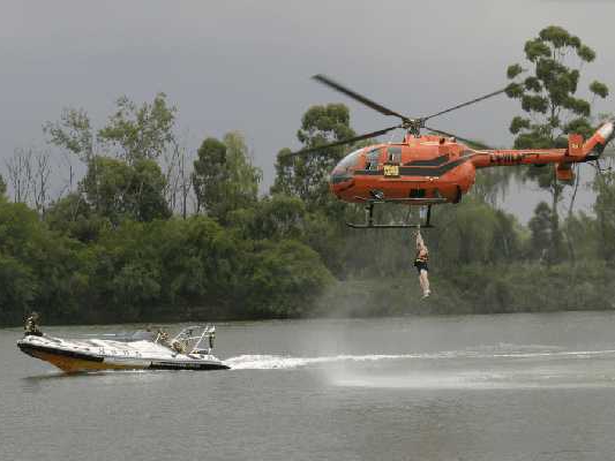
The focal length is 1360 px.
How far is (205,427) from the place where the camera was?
201ft

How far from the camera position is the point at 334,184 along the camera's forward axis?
54526mm

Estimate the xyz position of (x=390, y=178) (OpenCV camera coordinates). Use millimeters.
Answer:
(3255, -2057, 53452)

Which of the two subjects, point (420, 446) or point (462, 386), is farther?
point (462, 386)

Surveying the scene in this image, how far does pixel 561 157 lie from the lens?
189 feet

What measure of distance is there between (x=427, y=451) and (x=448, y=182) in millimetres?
10825

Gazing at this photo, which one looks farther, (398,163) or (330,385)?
(330,385)

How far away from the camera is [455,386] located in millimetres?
74957

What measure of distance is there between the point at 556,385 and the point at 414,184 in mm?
25845

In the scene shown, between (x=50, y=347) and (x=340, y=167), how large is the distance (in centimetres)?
3136

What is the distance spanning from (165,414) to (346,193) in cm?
1737

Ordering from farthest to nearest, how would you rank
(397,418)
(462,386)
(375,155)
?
(462,386) → (397,418) → (375,155)

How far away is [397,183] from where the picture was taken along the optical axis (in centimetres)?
5354

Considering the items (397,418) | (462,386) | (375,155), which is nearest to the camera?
(375,155)

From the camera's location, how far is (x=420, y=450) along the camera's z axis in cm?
5507

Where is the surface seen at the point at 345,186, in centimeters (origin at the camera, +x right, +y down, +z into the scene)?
(150, -175, 5377)

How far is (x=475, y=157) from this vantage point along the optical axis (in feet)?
183

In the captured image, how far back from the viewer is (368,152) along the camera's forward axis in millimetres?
53488

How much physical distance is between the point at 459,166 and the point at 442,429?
495 inches

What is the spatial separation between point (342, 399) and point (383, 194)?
64.0 ft

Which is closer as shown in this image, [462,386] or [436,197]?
[436,197]

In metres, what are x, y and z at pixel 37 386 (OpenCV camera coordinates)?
(-15.12, 8.76, 76.52)

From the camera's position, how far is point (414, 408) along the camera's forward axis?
218 feet
